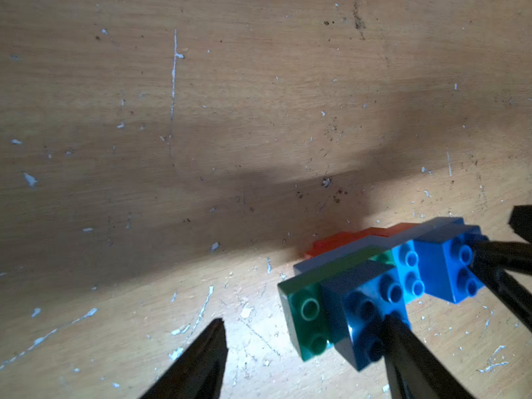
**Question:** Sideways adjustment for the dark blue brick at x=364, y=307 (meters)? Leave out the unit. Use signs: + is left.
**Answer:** -0.025

